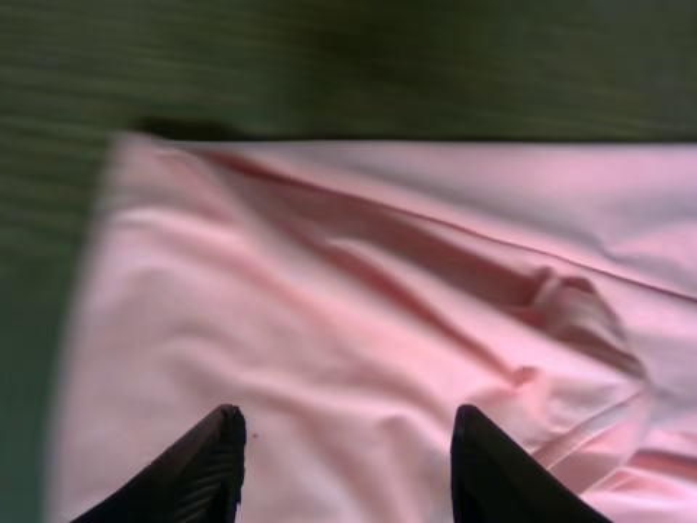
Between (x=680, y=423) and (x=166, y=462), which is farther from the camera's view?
(x=680, y=423)

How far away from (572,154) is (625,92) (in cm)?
3.9

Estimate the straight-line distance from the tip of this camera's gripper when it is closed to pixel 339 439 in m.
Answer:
0.15

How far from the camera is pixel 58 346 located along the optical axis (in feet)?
0.72

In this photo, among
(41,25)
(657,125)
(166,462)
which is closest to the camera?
(166,462)

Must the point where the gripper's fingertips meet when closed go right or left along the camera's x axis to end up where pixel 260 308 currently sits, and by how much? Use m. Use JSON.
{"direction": "left", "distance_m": 0.040}

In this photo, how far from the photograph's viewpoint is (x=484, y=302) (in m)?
0.23

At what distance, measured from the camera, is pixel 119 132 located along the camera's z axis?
21.4cm

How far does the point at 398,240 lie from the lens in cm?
22.6

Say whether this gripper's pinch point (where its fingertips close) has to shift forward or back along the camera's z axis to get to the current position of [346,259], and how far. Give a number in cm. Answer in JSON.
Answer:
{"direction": "forward", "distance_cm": 12.9}

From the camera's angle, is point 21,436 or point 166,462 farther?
point 21,436

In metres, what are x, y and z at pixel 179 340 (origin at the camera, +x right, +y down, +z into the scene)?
(-0.081, 0.038, 0.223)

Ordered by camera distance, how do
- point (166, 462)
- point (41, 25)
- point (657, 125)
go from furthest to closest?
1. point (657, 125)
2. point (41, 25)
3. point (166, 462)

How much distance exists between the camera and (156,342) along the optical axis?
22.3 cm

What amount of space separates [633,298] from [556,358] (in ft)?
0.16

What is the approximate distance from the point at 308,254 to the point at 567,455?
6.36 inches

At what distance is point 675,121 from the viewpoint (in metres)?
0.23

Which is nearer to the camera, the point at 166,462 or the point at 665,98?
the point at 166,462

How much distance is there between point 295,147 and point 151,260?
86mm

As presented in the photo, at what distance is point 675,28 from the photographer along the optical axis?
225 mm

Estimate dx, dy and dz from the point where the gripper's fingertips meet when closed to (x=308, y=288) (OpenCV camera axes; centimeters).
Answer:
(-1.7, -2.1, 12.9)

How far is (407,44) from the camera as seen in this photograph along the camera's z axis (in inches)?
8.60

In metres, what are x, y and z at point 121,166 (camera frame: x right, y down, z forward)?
(-0.105, -0.044, 0.215)

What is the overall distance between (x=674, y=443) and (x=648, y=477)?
0.02 meters

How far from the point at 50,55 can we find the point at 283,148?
113 mm

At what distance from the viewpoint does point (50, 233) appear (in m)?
0.22

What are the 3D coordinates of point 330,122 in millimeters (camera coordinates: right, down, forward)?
(-9, -64, 219)
